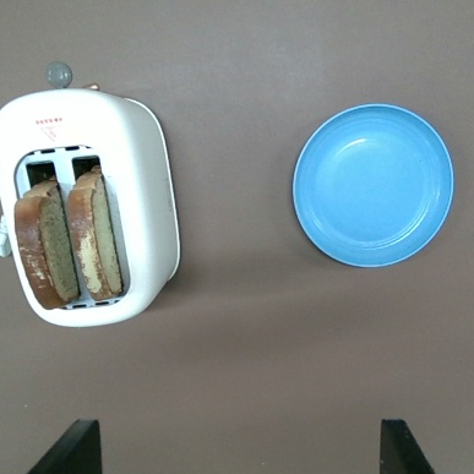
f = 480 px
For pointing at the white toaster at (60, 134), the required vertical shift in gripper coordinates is up.
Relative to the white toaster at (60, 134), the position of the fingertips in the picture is lower.
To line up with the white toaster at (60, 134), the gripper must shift left.
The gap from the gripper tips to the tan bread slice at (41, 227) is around 0.291 meters.
